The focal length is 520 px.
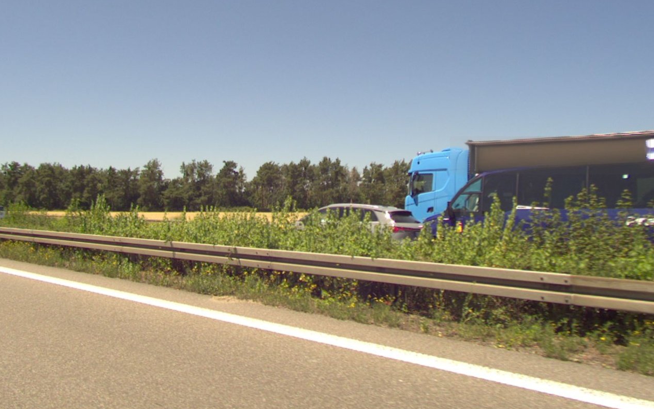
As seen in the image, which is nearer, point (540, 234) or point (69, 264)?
point (540, 234)

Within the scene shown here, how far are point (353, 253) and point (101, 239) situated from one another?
18.9ft

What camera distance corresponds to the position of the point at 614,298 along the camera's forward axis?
5.28 metres

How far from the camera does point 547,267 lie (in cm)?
587

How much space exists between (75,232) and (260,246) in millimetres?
5726

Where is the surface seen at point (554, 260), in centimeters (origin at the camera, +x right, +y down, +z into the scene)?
(230, 55, 562)

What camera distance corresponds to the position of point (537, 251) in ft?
20.3

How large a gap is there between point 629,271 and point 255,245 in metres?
5.15

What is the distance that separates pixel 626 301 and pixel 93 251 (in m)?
10.3

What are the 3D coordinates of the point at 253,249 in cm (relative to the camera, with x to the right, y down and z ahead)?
(-113, 67, 784)

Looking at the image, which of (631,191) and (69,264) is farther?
(69,264)

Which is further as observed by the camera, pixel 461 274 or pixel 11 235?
pixel 11 235

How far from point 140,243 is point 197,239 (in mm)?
1513

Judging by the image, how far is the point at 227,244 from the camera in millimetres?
8473

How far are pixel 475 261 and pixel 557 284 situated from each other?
0.96m

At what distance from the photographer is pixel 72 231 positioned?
1226 cm

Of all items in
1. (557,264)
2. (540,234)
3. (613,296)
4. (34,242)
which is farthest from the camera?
(34,242)

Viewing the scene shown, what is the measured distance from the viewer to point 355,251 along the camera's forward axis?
6977 millimetres

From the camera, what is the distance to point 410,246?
697 cm

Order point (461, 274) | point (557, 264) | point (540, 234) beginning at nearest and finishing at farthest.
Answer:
point (557, 264) < point (461, 274) < point (540, 234)

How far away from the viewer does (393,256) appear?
677 centimetres

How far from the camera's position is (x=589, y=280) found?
5355mm

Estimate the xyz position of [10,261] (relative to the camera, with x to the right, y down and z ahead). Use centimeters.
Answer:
(-771, 136, 1179)
